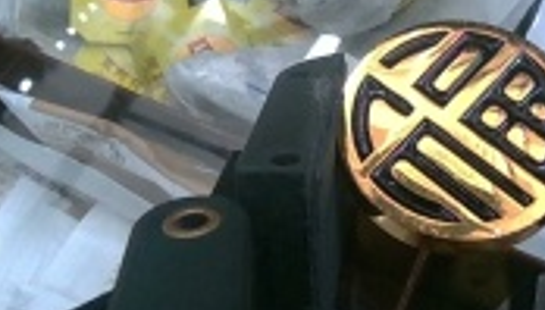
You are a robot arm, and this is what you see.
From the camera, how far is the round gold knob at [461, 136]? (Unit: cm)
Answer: Estimated at 8.6 centimetres.
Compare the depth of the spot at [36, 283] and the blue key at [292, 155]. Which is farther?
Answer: I don't see a blue key.
